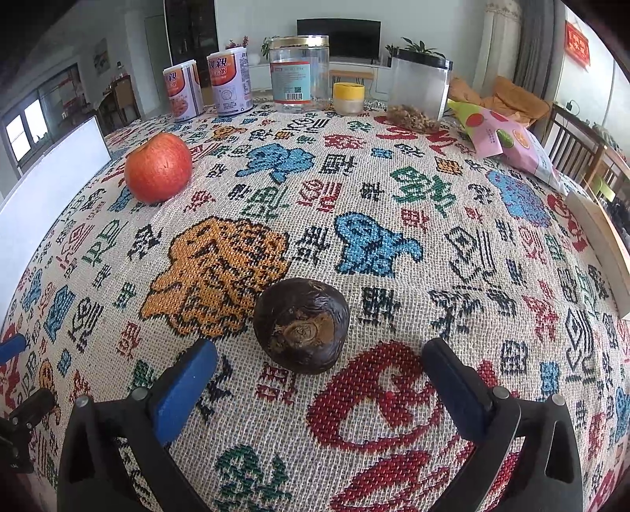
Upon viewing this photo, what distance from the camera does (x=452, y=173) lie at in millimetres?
205

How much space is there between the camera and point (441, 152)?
0.769ft

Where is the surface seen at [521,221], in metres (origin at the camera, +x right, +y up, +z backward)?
(0.190, 0.047, -0.165)

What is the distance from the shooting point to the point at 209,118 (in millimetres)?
327

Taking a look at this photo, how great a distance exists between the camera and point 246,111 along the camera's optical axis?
0.324m

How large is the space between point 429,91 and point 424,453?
0.360 metres

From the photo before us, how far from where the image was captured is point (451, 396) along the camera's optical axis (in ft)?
0.236

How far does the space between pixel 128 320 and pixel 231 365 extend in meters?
0.080

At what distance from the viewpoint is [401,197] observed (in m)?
0.175

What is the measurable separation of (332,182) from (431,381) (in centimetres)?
15.8

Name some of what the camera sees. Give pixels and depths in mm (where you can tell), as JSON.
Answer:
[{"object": "black-lidded container", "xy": [419, 92], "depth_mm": 233}, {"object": "dark brown round fruit", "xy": [302, 324], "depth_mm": 93}, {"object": "snack bag", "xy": [508, 138]}]

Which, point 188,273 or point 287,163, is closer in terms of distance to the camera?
point 188,273

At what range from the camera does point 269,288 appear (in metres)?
0.100

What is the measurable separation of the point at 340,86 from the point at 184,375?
361mm

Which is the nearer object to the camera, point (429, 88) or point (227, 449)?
point (227, 449)

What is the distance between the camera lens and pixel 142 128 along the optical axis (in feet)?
1.215

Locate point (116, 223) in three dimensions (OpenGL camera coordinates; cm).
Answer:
(-19.8, 4.7, -17.2)

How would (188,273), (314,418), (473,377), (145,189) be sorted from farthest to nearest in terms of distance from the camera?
(145,189), (188,273), (314,418), (473,377)
